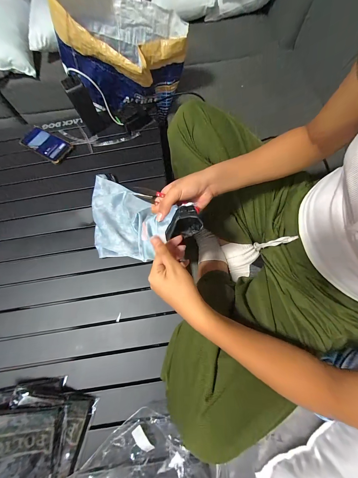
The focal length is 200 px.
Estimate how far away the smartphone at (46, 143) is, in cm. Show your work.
Opposite edges: (27, 133), (66, 156)
Physical span across the line of sight ≈ 13.6 cm
Apparent span = √((66 - 27)² + (156 - 133)²) = 45 px
Depth = focal length · physical span / apparent span = 200 · 13.6 / 45 = 60.4 cm
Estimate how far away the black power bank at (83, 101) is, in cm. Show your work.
Opposite edges: (67, 75), (101, 131)
Physical span across the line of sight ≈ 18.3 cm
Apparent span = √((101 - 67)² + (131 - 75)²) = 66 px
Depth = focal length · physical span / apparent span = 200 · 18.3 / 66 = 55.5 cm
